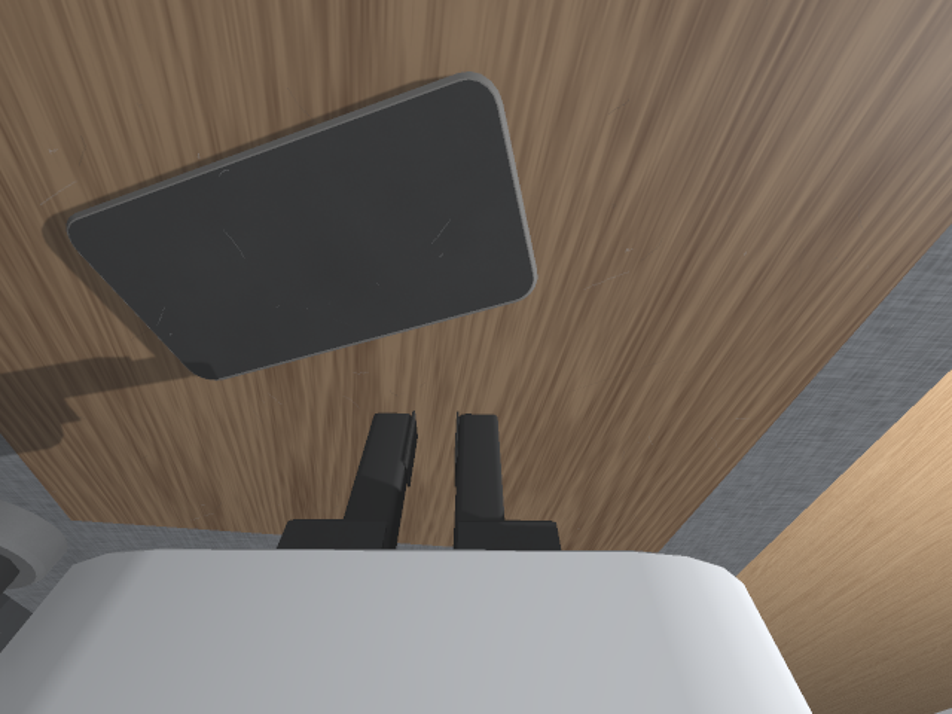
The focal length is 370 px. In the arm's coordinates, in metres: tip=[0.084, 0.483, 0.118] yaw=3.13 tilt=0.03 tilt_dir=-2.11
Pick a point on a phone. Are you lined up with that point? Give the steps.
Phone: pixel (325, 234)
Where the gripper would land: (446, 319)
Gap right in the picture ≈ -0.041 m
Gap up in the picture ≈ 0.040 m
Picture right, in the arm's axes = (cos(yaw), sin(yaw)) = (cos(3.13), sin(3.13)) = (-1.000, 0.012)
Picture up, in the arm's axes = (-sin(yaw), cos(yaw)) = (-0.012, -1.000)
Move = gap right × picture right + gap up × picture up = -0.041 × (-1.000, 0.012) + 0.040 × (-0.012, -1.000) = (0.041, -0.040) m
New position = tip + move = (0.084, 0.483) + (0.041, -0.040) = (0.125, 0.443) m
Length of the move = √(0.041² + (-0.040)²) = 0.057 m
Lined up (within 0.02 m)? 0.057 ≥ 0.02, so no
